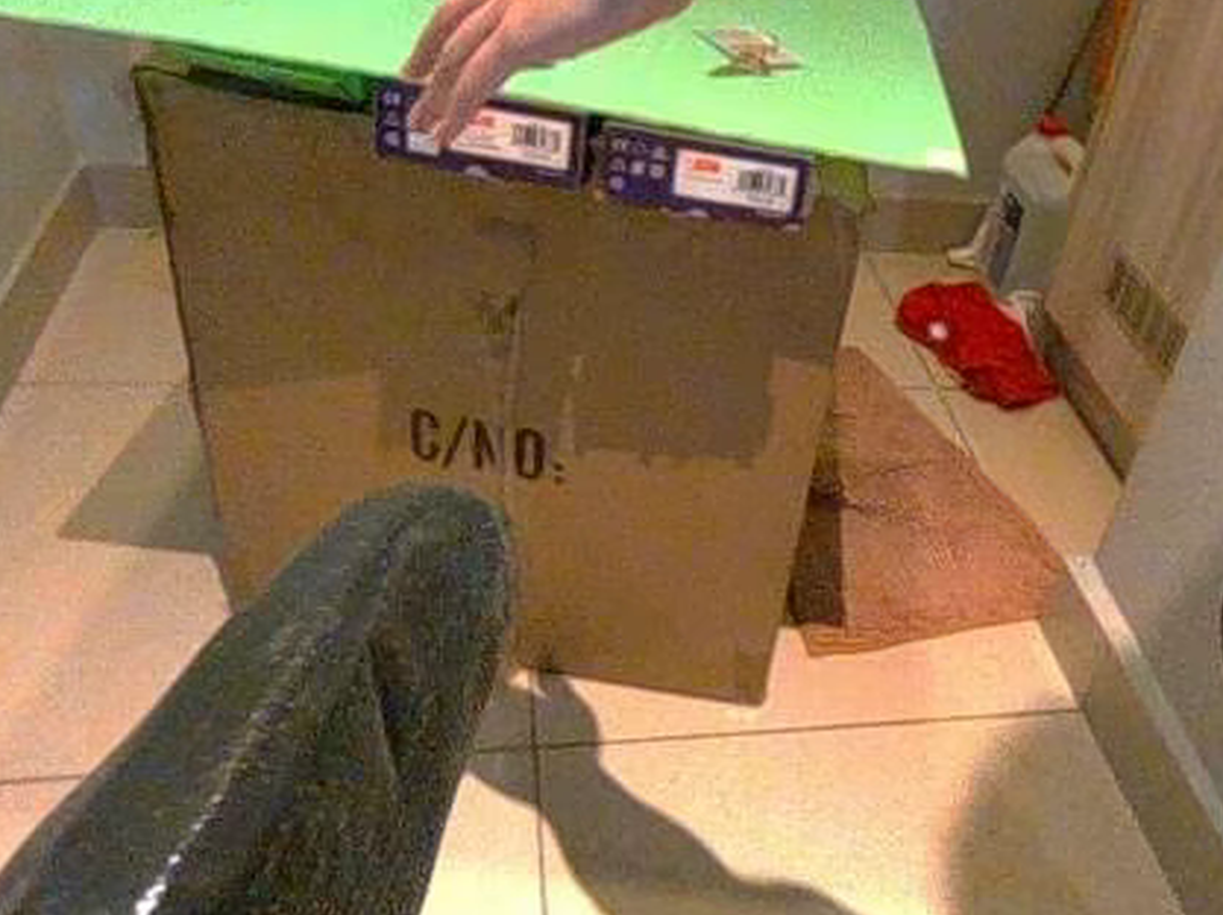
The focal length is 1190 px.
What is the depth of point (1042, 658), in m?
1.15
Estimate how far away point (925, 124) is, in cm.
75.9
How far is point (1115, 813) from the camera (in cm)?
101.5
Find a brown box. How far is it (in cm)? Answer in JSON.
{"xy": [588, 359], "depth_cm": 85.6}
